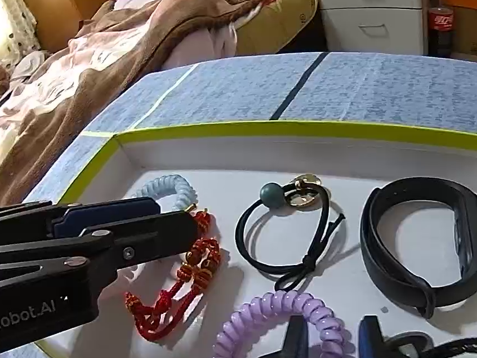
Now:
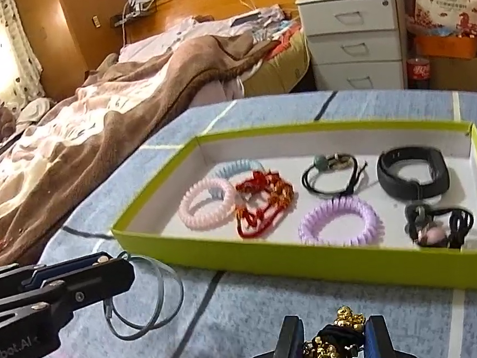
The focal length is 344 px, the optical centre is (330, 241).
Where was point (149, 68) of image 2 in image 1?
[141, 15]
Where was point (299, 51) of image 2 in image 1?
out of view
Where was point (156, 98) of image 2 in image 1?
[134, 52]
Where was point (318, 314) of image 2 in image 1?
out of view
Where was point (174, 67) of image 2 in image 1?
[156, 16]
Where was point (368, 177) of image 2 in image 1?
[345, 236]
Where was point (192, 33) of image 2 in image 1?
out of view
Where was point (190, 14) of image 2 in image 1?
out of view
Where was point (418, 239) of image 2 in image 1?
out of view
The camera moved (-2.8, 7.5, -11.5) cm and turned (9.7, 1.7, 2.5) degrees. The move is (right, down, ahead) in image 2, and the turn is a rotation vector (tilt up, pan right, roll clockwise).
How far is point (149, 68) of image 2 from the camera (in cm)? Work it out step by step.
Match in image 1: (141, 15)
Lens distortion: too large to triangulate
Depth by eye ≈ 121.8 cm
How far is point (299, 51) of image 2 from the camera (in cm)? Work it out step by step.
Match in image 1: out of view, so can't triangulate
Depth by eye ≈ 123.9 cm
